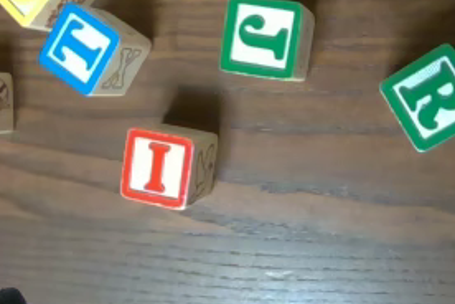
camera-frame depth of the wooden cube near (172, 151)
21.8 centimetres
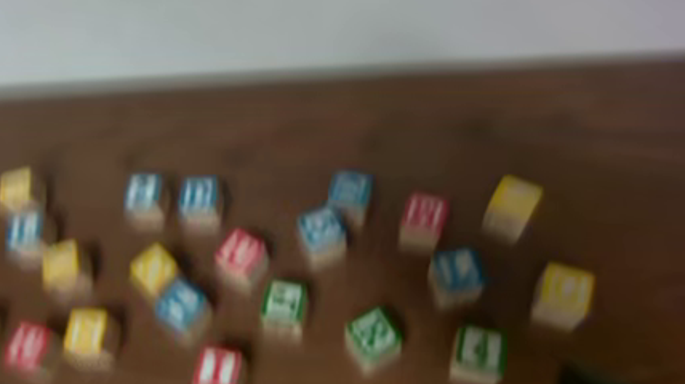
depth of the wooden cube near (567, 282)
36.0 centimetres
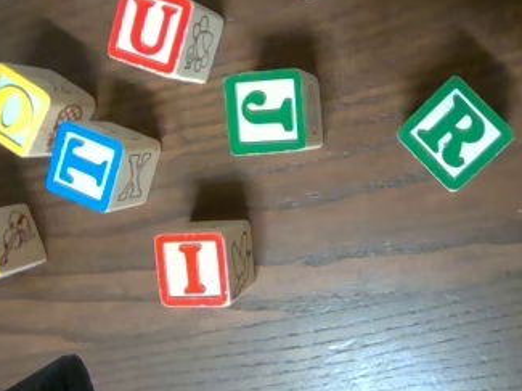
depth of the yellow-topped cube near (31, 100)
21.1 centimetres
